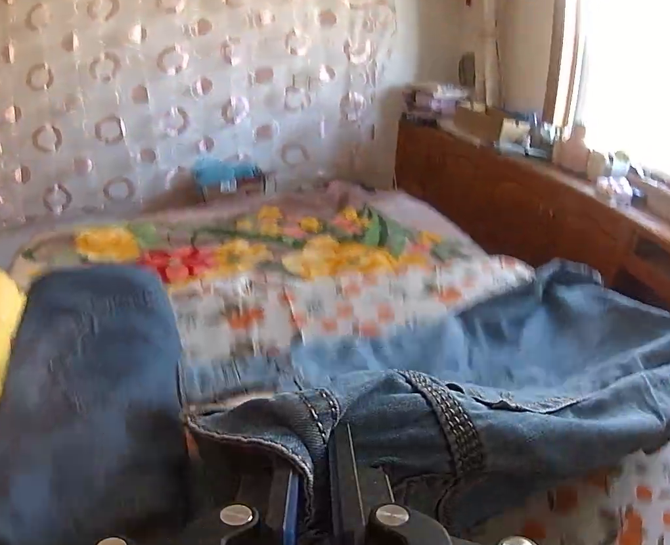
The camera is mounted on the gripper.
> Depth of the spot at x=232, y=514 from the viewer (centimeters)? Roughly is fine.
7 cm
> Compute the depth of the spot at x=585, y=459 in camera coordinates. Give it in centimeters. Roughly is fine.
16 cm
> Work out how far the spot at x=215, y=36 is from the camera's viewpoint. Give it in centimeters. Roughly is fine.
164 cm
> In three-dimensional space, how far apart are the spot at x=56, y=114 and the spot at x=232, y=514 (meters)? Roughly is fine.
2.04 m
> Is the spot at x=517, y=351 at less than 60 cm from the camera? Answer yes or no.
yes
